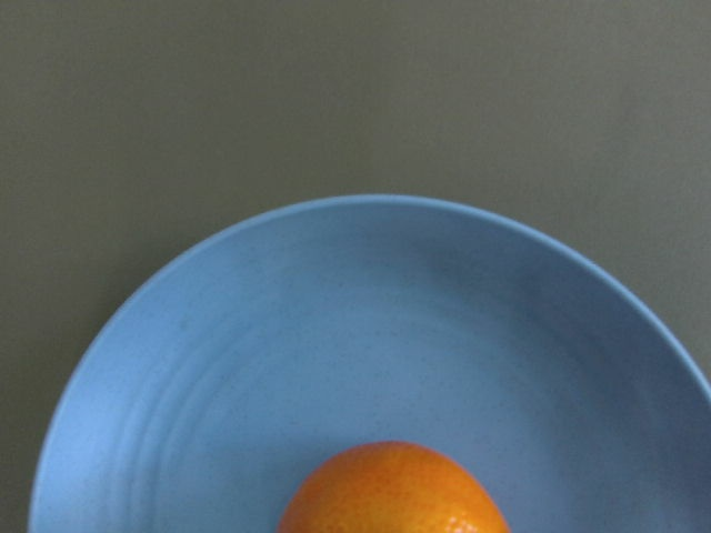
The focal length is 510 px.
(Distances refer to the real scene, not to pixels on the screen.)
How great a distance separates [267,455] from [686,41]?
21.0 centimetres

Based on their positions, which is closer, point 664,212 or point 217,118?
point 664,212

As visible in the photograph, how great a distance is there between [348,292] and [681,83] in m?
0.138

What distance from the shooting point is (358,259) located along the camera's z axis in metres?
0.177

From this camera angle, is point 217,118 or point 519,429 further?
point 217,118

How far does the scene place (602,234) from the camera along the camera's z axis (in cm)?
18.0

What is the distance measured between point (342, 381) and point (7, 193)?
15.8 cm

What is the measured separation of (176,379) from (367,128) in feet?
0.381

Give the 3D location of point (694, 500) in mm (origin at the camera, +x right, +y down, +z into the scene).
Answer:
(102, 71, 155)

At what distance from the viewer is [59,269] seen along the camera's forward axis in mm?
206

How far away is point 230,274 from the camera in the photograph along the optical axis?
0.579 feet

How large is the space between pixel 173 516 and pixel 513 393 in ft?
0.429

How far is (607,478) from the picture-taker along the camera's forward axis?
0.169 metres

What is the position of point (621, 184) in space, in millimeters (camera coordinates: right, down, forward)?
(93, -28, 180)

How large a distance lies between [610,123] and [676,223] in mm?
42

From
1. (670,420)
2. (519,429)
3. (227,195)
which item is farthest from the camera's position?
(227,195)

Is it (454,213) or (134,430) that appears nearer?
(454,213)

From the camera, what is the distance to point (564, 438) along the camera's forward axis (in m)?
0.173

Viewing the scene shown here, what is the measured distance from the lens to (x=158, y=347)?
0.589ft

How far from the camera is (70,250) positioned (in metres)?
0.205

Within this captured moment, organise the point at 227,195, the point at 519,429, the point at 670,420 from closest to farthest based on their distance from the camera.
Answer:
the point at 670,420, the point at 519,429, the point at 227,195

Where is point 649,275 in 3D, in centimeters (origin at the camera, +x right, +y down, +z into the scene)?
(10.1, 0.4, 17.7)

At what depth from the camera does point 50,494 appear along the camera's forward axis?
0.171 m
